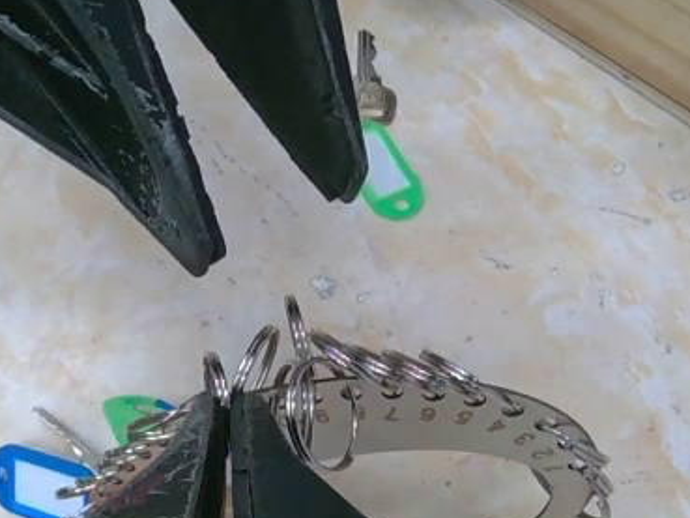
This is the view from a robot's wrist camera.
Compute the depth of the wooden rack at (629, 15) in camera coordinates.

0.310 metres

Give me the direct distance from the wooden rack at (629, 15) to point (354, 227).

0.139 metres

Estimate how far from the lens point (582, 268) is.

0.283 metres

